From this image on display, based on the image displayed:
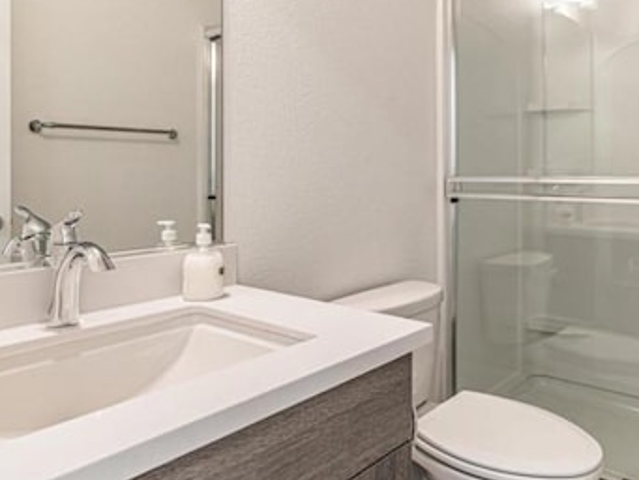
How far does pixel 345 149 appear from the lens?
1602 millimetres

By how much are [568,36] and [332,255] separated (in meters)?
1.22

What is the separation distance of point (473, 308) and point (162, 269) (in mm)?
1283

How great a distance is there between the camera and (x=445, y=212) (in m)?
2.02

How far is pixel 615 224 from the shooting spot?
1726 mm

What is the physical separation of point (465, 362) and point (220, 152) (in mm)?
1291

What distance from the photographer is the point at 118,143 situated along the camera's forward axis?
3.92 ft

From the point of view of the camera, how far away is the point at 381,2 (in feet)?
5.49

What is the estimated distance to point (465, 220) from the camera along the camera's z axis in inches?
79.8

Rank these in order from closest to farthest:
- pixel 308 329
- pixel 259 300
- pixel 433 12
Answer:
1. pixel 308 329
2. pixel 259 300
3. pixel 433 12

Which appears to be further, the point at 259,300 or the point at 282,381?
the point at 259,300

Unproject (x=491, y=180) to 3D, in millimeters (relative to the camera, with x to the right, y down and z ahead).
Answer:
(635, -218, 1951)

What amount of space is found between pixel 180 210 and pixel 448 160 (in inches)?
42.5

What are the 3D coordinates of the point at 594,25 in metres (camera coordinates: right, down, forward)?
(0.99, -0.77, 1.80)

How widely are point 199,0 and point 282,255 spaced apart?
636mm

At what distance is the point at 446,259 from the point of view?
2030mm

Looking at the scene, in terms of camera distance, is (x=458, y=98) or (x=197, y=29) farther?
(x=458, y=98)

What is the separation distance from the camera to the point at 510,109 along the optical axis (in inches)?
79.2

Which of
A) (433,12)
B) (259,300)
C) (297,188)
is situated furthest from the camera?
(433,12)

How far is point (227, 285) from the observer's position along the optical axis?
1.32 m

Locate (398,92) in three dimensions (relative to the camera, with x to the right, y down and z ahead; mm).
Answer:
(264, -489, 1775)

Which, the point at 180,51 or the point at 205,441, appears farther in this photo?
the point at 180,51

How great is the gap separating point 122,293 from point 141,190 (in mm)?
216
